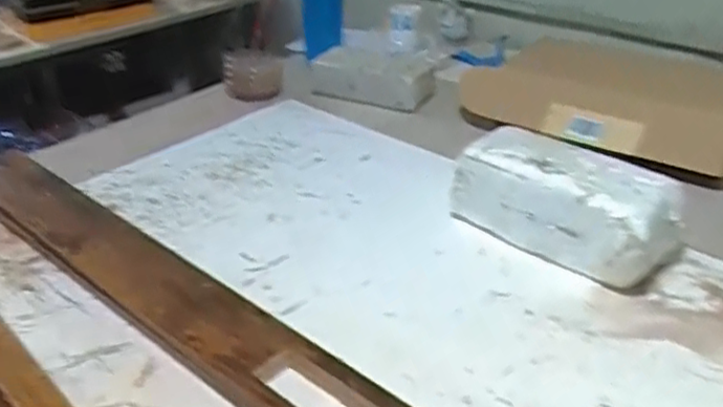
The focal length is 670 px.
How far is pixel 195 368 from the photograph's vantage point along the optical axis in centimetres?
62.3

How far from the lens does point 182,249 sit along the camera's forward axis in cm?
82.2

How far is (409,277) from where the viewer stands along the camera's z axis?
75.6cm

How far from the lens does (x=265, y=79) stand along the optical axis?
1238 millimetres

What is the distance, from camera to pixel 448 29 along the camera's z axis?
1438 millimetres

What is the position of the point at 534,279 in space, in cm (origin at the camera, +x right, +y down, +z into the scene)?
(19.6, 8.6, 76.0)

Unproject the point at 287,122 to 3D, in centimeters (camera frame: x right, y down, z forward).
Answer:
(-11.6, -12.8, 105.6)

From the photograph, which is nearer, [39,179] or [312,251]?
[312,251]

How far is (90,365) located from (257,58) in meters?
0.66

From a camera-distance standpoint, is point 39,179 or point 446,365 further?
point 39,179

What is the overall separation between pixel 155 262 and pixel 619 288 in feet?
1.65

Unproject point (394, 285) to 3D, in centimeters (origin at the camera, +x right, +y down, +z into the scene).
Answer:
(3.6, 9.1, 74.0)

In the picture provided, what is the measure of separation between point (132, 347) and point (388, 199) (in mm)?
388

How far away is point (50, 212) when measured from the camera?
0.86 meters

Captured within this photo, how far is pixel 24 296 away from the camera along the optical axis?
2.407 ft

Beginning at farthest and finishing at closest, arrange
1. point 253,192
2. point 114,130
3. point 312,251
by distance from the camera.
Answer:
point 114,130 > point 253,192 > point 312,251

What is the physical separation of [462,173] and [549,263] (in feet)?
0.48

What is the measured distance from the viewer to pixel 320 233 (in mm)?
820

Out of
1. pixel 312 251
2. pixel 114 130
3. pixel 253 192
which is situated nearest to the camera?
pixel 312 251

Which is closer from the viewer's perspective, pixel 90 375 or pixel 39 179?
pixel 90 375

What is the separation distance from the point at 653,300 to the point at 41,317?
2.141ft

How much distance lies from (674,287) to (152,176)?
2.293 ft

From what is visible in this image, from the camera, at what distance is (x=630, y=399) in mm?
610
